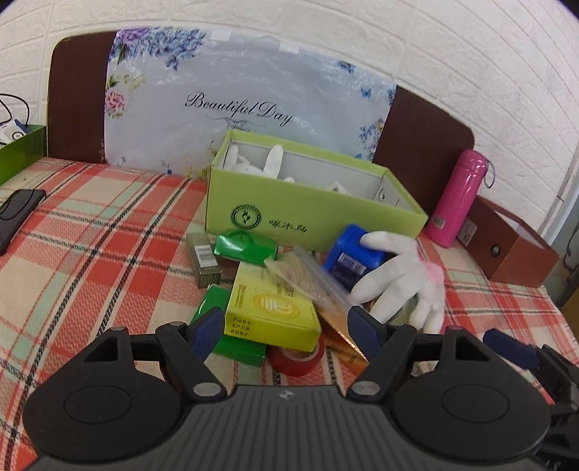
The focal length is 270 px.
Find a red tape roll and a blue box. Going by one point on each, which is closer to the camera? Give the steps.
Red tape roll: at (297, 358), depth: about 20.0 cm
Blue box: at (353, 257), depth: about 27.9 cm
Comparison: 20.0 < 27.9
Answer: red tape roll
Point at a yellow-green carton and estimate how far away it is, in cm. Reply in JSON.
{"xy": [271, 308], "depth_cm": 18.5}
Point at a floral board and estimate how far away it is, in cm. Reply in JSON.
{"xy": [246, 105], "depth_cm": 37.8}
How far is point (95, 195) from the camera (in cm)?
31.7
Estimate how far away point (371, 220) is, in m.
0.317
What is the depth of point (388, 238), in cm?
28.6
